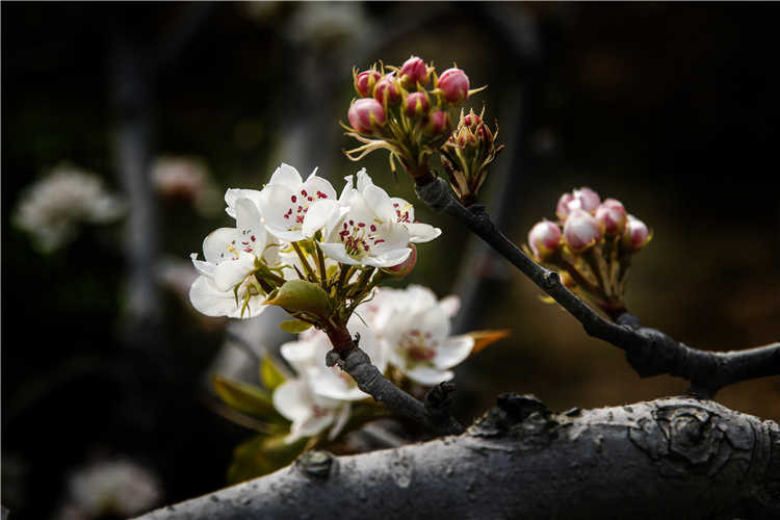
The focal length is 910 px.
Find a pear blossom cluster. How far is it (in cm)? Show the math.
Location: (306, 247)
Opposite edges: (198, 271), (437, 228)
Size in the image = sqrt((437 - 198)^2 + (271 - 228)^2) = 243 px
Actual size ≈ 7.1 cm
Distance from the camera = focal length * actual size / size in the image = 910 * 7.1 / 243 = 26.6 cm
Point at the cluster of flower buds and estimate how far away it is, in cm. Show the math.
Location: (405, 111)
Opposite edges: (346, 152), (467, 76)
Size in the image = sqrt((467 - 346)^2 + (152 - 76)^2) = 143 px
Actual size ≈ 3.9 cm
Distance from the camera = focal length * actual size / size in the image = 910 * 3.9 / 143 = 24.8 cm
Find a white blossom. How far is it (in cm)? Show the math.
Location: (232, 266)
Opposite edges: (216, 315), (252, 202)
Size in the image = sqrt((252 - 216)^2 + (315 - 202)^2) = 119 px
Actual size ≈ 3.5 cm
Distance from the camera = focal length * actual size / size in the image = 910 * 3.5 / 119 = 26.8 cm
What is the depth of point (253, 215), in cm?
26.1
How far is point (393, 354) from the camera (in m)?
0.332
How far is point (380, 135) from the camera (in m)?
0.251
